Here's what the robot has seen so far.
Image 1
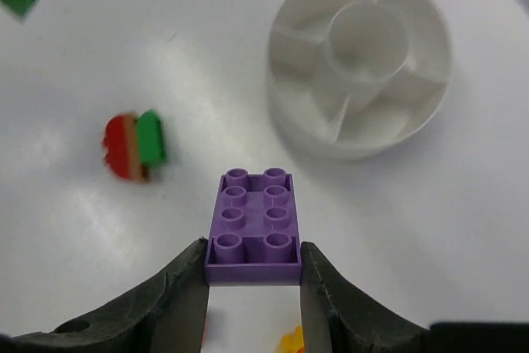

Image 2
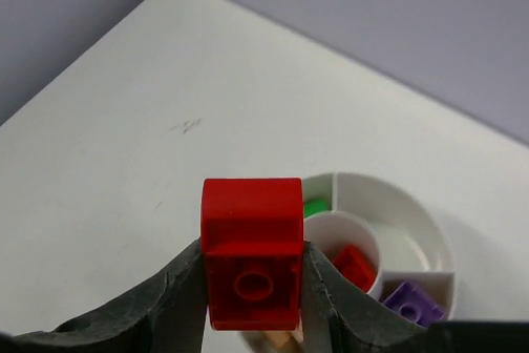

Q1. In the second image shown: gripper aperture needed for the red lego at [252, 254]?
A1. The red lego at [252, 254]: about 3.1 cm.

